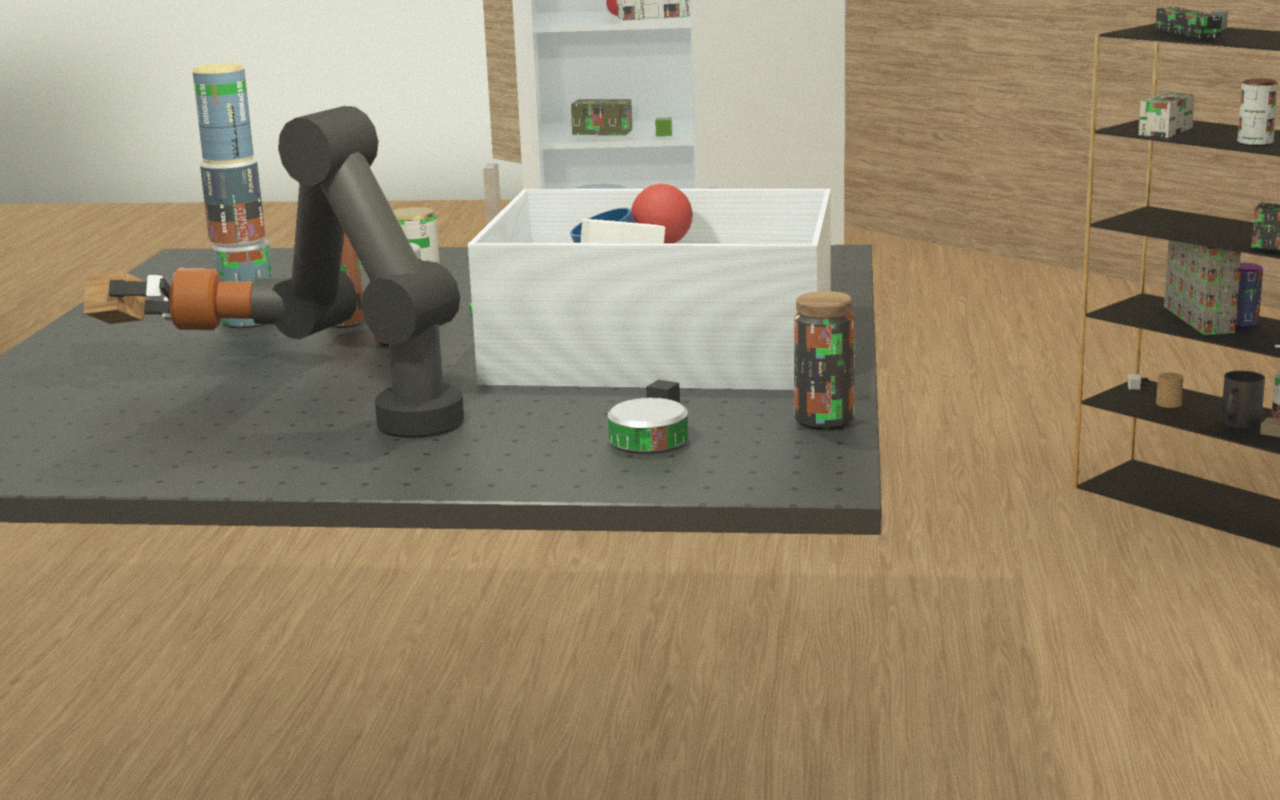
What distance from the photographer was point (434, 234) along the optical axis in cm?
240.0

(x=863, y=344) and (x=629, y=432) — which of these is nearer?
(x=629, y=432)

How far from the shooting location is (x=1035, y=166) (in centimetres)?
559.5

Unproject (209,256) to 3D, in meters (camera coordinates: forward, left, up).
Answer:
(2.714, 0.670, 0.223)

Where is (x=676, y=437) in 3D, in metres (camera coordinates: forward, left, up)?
(1.826, -0.038, -0.039)

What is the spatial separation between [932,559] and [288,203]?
13.550ft

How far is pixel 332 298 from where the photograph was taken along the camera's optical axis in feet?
6.895

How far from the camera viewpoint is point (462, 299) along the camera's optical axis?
7.952 ft

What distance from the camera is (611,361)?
2.027 metres

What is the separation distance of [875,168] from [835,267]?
366.6 cm

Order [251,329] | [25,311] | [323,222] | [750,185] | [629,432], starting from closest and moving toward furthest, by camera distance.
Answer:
[629,432]
[323,222]
[251,329]
[750,185]
[25,311]

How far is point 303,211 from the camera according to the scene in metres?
1.951

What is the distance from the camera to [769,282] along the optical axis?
196.7 cm

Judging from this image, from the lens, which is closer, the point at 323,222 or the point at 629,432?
the point at 629,432

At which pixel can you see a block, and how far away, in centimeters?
(109, 304), 209.4 centimeters

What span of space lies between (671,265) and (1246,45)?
1.801m

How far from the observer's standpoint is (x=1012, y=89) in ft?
18.335

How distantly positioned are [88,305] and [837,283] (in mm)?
999
